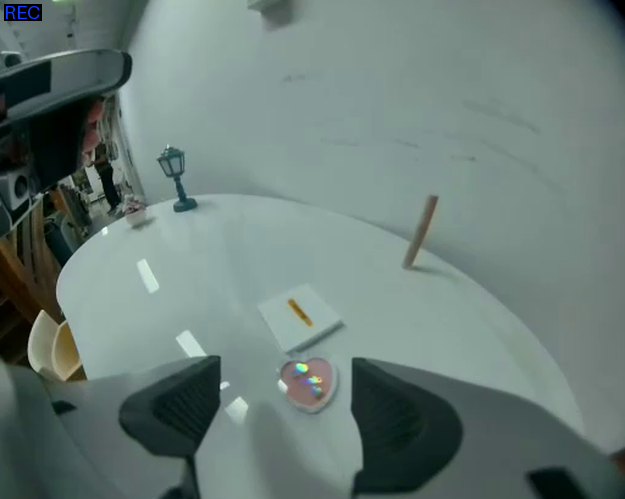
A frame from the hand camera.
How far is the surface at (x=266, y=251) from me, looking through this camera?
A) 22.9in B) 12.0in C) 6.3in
B
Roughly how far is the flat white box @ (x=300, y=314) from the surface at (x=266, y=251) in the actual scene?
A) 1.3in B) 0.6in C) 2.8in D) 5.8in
D
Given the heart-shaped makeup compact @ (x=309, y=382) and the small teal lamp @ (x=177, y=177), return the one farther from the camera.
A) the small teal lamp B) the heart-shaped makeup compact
A
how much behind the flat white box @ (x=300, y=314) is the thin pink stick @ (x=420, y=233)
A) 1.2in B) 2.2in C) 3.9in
B
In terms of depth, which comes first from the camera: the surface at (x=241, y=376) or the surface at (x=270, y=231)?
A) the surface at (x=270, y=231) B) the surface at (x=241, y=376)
B
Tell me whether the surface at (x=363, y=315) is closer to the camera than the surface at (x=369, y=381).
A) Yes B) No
B
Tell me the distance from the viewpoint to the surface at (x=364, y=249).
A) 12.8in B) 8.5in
A
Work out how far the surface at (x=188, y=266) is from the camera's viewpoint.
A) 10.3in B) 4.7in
A
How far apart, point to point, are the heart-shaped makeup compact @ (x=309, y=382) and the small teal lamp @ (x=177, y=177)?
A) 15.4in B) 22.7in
B
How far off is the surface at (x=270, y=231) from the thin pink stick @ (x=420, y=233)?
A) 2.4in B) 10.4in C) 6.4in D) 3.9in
B
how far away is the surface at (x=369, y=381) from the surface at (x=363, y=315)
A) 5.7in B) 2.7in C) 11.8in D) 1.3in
A
